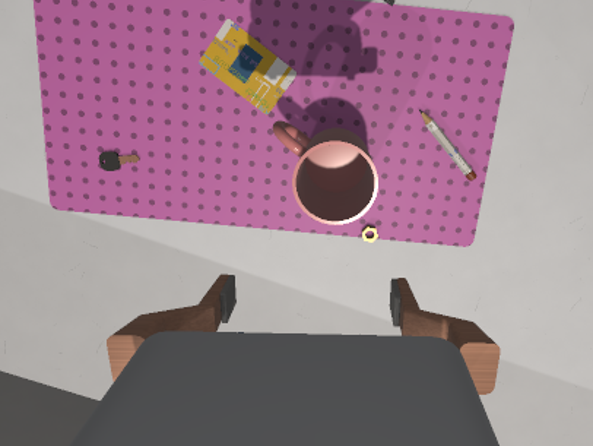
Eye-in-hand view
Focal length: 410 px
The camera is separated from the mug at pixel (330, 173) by 0.429 m.
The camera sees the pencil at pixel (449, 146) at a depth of 0.400 m.
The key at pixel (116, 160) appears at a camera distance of 0.450 m.
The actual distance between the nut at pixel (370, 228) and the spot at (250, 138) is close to 0.161 m.
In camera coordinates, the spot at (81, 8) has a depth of 0.405 m.
